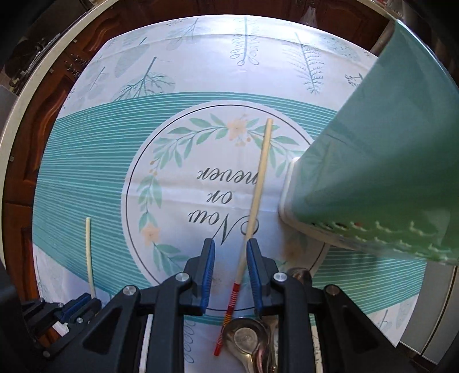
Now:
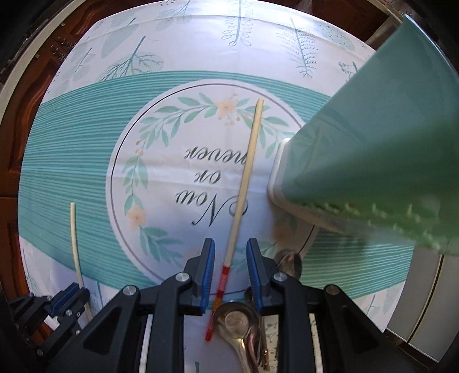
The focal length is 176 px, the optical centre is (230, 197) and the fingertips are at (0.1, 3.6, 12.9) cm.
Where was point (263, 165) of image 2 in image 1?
[273, 185]
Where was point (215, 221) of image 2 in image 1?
[227, 240]
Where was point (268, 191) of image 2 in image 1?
[279, 211]
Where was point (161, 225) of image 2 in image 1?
[174, 242]
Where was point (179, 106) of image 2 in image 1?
[191, 127]
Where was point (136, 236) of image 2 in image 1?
[150, 252]
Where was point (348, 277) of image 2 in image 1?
[360, 293]
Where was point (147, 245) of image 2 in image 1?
[160, 261]
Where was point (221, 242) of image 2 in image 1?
[232, 259]
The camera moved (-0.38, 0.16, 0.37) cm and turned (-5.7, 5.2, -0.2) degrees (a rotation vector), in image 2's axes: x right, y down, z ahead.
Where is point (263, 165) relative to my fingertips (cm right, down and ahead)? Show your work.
In image 1: (273, 185)
Lens distortion: small
Without the rotation = (273, 185) rotated by (5.7, -5.2, 0.2) degrees = (257, 168)
Shift in x = 257 - 263 = -6 px, too small to triangulate
Depth by eye: about 14.1 cm
Right of the camera = (x - centre x) * depth / focal length = (263 - 230) * 14.1 / 176 = 2.6 cm
Down from the camera = (y - centre y) * depth / focal length = (165 - 197) * 14.1 / 176 = -2.6 cm
Offset = (right, down, depth) - fingertips = (2.6, -2.6, 14.1) - (0.1, 3.6, 12.9) = (2.5, -6.2, 1.2) cm
Between the fingers? no
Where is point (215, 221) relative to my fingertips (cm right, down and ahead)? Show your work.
In image 1: (227, 240)
Lens distortion: small
Without the rotation = (227, 240) rotated by (5.7, -5.2, 0.2) degrees = (211, 222)
Shift in x = 211 - 215 = -4 px, too small to triangulate
Depth by eye: about 13.7 cm
Right of the camera = (x - centre x) * depth / focal length = (215 - 230) * 13.7 / 176 = -1.2 cm
Down from the camera = (y - centre y) * depth / focal length = (221 - 197) * 13.7 / 176 = 1.9 cm
Offset = (right, down, depth) - fingertips = (-1.2, 1.9, 13.7) - (0.1, 3.6, 12.9) = (-1.3, -1.7, 0.8) cm
Between the fingers? maybe
